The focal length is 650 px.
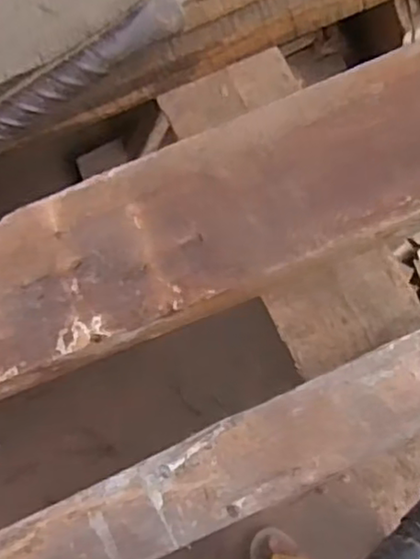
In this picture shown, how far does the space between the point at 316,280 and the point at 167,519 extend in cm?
20.9

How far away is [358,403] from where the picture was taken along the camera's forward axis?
0.35 metres

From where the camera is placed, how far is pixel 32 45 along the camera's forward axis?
1.644 ft

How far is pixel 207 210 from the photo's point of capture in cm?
46.0

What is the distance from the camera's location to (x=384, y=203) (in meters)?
0.43

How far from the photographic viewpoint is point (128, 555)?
0.37 m

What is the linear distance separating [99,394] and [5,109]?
38.25 inches

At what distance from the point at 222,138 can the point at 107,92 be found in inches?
4.04

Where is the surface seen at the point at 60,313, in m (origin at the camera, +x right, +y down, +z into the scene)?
(-0.099, 0.027, 0.474)

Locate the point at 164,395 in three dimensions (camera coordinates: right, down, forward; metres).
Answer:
(-0.088, 0.250, 1.386)

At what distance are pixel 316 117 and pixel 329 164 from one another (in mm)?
34

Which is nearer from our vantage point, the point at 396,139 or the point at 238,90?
the point at 396,139

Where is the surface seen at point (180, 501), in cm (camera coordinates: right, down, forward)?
(-1.6, 13.0, 37.1)

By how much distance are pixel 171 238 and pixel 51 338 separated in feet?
0.35

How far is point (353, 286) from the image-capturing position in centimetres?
48.0

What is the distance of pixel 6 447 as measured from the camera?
1.36 metres

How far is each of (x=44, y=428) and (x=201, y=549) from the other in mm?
410

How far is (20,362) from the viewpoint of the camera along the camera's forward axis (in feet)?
1.55

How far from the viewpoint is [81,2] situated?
49.4 centimetres
